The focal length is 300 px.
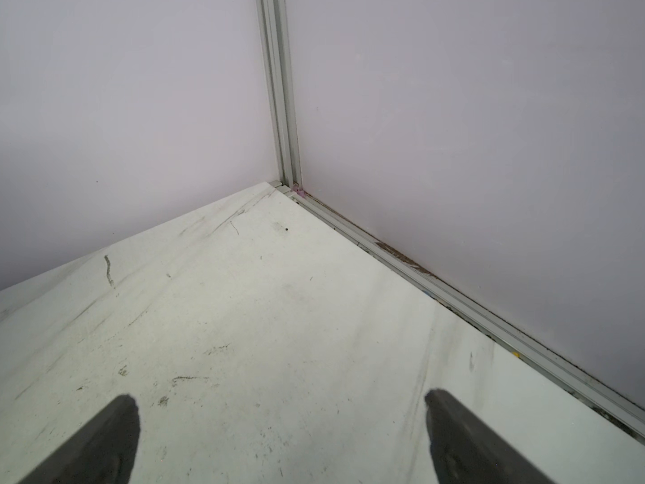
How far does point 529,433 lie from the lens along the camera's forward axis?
0.232m

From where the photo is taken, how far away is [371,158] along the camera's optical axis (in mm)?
409

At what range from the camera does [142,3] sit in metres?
0.335

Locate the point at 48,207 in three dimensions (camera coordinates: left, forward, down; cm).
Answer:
(36.7, 35.3, -4.3)

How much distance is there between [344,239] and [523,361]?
204mm

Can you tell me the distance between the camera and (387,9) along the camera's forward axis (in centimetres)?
31.1

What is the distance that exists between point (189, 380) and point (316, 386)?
11.0 cm

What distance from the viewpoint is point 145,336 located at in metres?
0.287

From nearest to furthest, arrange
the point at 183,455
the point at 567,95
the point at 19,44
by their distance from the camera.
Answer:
the point at 183,455, the point at 567,95, the point at 19,44

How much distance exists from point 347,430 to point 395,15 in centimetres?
35.0

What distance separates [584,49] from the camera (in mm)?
224

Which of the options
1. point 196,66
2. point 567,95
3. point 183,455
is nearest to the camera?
point 183,455

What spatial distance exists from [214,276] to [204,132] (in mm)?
229

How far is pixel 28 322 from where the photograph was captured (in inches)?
11.77

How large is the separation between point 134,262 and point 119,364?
0.151m

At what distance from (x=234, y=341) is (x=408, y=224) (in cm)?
25.3

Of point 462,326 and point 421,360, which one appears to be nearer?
point 421,360

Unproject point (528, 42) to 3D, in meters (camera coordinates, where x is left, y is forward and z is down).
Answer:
(-0.148, 0.242, -0.137)

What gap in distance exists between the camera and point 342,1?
344mm

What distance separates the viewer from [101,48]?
32.5 centimetres

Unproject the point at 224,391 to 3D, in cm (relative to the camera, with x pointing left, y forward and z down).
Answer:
(8.3, 24.7, 11.7)

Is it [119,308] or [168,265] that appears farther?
[168,265]
